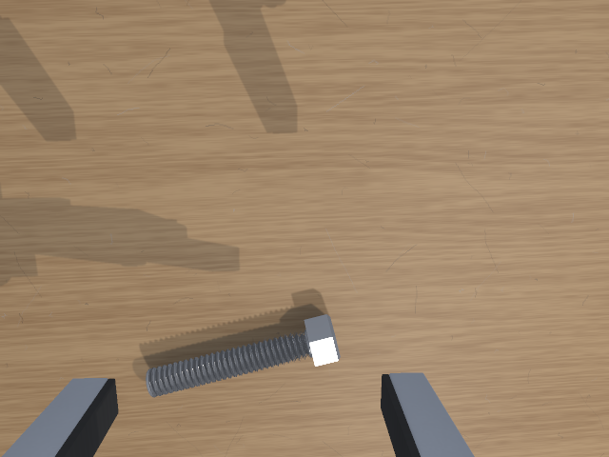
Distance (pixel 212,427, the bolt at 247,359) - 4.6 centimetres
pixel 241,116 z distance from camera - 18.0 centimetres
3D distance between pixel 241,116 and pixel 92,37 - 5.8 centimetres
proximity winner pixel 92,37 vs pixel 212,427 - Pixel 92,37
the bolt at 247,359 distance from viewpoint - 19.1 centimetres
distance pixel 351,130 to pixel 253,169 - 4.1 centimetres
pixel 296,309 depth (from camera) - 20.1 centimetres
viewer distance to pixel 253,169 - 18.5 centimetres
